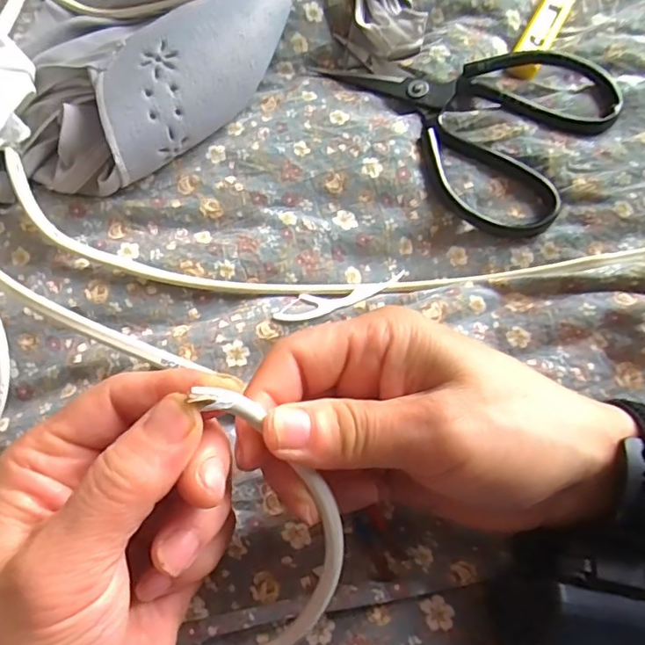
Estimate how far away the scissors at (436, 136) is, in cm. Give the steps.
Opposite edges: (315, 71), (621, 108)
Real size across the line of sight ≈ 18.1 cm
Apparent size = √((621 - 315)² + (108 - 71)²) = 308 px
Focal length ≈ 550 px
Distance from the camera = focal length × real size / apparent size = 550 × 18.1 / 308 = 32.3 cm
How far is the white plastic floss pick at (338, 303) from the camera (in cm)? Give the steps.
Opposite edges: (272, 313), (390, 286)
Real size across the line of sight ≈ 6.4 cm
Apparent size = √((390 - 272)² + (313 - 286)²) = 121 px
Distance from the camera = focal length × real size / apparent size = 550 × 6.4 / 121 = 29.1 cm
